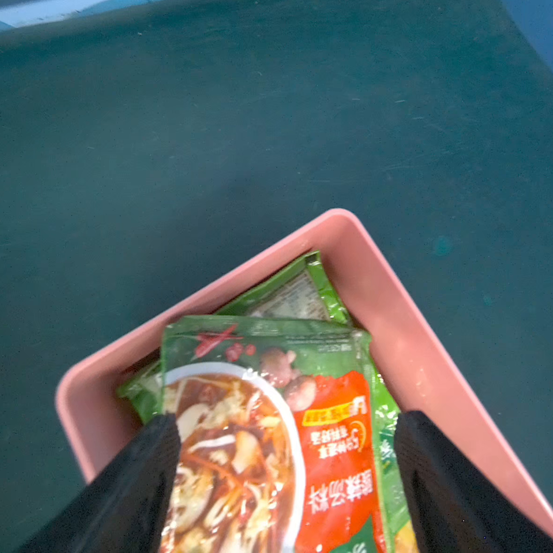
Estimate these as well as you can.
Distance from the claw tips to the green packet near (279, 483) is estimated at 7 centimetres.
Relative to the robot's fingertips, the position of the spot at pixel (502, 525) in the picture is lower.
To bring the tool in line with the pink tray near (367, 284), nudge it right.
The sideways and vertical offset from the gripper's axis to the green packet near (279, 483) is 1 centimetre to the left and 6 centimetres down.
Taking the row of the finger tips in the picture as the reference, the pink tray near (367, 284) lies above it.
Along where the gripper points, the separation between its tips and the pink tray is 10 centimetres.
